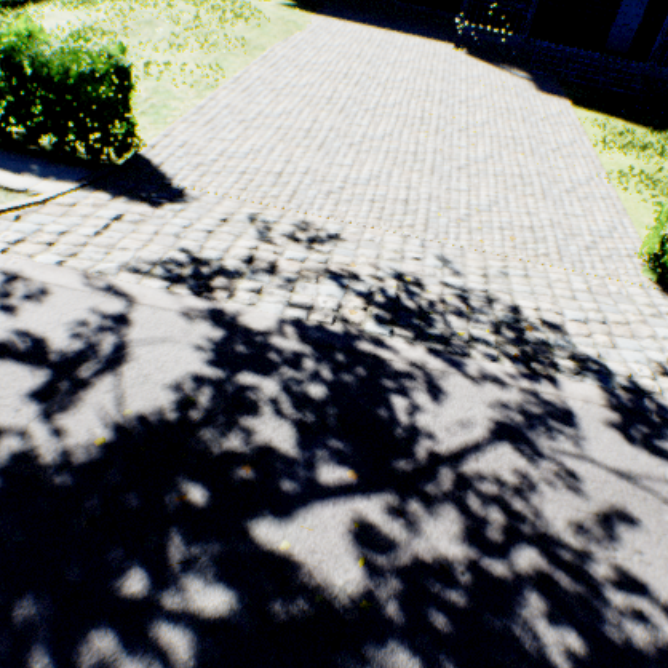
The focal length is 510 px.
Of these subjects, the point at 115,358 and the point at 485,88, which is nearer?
the point at 115,358

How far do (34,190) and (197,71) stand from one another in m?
7.89

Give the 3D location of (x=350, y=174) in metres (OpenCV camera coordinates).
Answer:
(0.39, -3.23, 10.46)

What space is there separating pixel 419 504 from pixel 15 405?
12.3 ft

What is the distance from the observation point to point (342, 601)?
12.3 ft

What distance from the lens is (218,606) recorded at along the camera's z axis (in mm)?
3636

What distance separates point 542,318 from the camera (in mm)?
7158

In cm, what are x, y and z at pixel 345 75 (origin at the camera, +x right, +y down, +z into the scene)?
(43, -777, 1554)

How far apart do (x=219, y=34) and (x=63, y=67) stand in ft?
32.1

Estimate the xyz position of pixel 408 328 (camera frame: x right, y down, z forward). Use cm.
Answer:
(99, -7, 657)

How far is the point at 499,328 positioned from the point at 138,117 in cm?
942

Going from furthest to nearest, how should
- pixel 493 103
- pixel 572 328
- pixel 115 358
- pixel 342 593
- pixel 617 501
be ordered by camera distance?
1. pixel 493 103
2. pixel 572 328
3. pixel 115 358
4. pixel 617 501
5. pixel 342 593

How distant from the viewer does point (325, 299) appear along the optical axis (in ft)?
22.5

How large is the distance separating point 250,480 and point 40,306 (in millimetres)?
3395

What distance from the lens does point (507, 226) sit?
9.65 metres

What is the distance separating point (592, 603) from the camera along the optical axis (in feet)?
12.8

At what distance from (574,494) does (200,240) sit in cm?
591

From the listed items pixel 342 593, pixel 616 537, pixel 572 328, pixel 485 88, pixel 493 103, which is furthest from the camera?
pixel 485 88

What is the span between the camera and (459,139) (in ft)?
42.0

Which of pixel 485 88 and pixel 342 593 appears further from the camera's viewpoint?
pixel 485 88

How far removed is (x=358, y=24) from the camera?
69.2ft

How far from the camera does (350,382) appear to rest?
5648 millimetres
